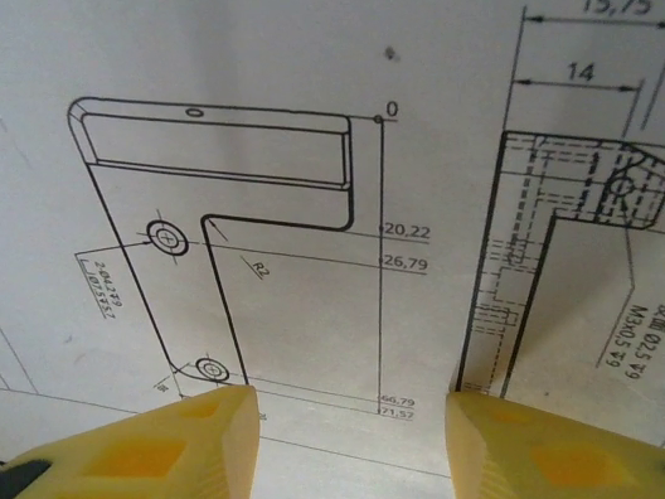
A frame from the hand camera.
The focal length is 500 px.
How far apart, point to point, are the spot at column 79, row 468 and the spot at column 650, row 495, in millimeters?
The distance is about 69 mm.
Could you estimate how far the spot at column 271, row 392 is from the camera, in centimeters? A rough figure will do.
Roughly 10 cm from the viewpoint.
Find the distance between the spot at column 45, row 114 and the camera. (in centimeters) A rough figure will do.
Depth: 7 cm.
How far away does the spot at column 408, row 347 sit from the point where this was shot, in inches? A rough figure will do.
Maybe 3 in.
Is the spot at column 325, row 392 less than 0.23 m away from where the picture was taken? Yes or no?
yes
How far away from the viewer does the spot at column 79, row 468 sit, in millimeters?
64 mm.
